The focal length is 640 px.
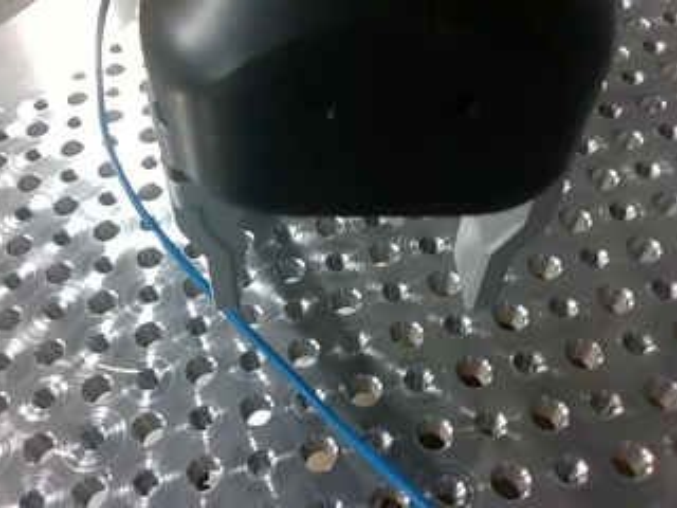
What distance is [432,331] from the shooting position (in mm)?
175

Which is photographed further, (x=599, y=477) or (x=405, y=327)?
(x=405, y=327)

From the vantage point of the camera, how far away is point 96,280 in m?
0.19

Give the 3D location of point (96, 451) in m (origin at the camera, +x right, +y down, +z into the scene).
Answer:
(-0.062, 0.050, 0.160)

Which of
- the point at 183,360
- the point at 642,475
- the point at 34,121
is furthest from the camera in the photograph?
the point at 34,121

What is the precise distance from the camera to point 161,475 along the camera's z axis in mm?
156

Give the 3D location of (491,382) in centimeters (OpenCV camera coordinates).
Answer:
(3.9, 3.3, 16.5)

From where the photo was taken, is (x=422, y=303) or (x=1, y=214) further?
(x=1, y=214)

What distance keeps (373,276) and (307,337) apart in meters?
0.03

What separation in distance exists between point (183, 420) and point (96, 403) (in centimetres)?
2.5

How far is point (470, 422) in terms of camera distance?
0.16 m

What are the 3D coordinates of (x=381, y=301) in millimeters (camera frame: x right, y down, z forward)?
(12, 13, 182)

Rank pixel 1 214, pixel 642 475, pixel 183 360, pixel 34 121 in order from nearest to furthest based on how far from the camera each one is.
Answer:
pixel 642 475 → pixel 183 360 → pixel 1 214 → pixel 34 121

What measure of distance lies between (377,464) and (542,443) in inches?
1.55

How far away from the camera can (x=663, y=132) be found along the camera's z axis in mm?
217

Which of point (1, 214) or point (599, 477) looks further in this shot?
point (1, 214)

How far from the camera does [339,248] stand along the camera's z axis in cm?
19.4

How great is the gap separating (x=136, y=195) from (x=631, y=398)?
0.16 metres

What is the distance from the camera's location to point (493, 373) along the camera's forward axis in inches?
6.56

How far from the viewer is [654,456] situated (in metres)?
0.15

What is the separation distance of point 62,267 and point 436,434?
0.12m

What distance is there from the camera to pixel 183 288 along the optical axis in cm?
18.9

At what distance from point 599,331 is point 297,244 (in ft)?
0.29
